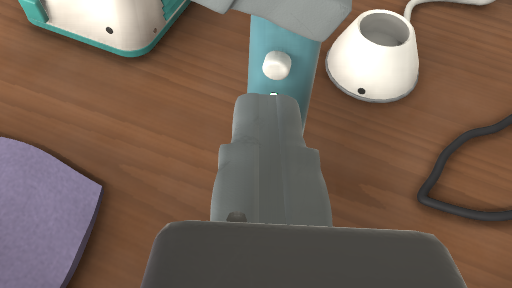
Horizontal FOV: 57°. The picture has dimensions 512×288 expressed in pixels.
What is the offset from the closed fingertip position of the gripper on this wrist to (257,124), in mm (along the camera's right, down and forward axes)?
(-3, 4, -26)

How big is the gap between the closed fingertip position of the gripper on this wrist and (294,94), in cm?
2.9

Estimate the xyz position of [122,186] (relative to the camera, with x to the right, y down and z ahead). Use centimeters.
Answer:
(-8.6, 2.7, 30.4)

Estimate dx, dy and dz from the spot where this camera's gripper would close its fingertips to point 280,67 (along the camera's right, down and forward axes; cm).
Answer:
(0.5, -1.7, 0.2)

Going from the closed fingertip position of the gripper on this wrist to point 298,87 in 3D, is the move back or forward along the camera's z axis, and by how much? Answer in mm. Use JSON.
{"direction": "forward", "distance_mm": 22}

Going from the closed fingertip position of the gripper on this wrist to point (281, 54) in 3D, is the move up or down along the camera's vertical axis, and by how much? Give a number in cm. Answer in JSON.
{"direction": "up", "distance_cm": 2.2}

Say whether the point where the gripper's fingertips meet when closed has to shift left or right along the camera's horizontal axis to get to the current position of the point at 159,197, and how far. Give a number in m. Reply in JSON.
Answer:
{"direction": "left", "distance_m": 0.065}

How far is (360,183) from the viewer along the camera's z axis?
314 mm

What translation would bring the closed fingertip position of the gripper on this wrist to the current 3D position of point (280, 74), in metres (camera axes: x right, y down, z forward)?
(0.005, -0.015, 0.005)

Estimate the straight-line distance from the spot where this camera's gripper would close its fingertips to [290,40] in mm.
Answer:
28

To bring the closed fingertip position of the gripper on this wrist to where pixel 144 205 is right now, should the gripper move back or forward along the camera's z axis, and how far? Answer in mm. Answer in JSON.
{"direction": "forward", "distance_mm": 129}

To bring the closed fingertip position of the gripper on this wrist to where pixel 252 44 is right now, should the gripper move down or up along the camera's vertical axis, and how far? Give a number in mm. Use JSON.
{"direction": "up", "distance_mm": 28}

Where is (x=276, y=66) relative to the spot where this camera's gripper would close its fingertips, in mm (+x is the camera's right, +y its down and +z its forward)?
(4, -18, 2)

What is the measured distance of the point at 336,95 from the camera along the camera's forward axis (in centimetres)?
35.9

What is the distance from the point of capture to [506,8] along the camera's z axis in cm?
43.0

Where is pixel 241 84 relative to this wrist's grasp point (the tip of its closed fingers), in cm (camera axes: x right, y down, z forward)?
(-1.4, -3.5, 19.2)

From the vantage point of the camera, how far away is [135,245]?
0.28 meters
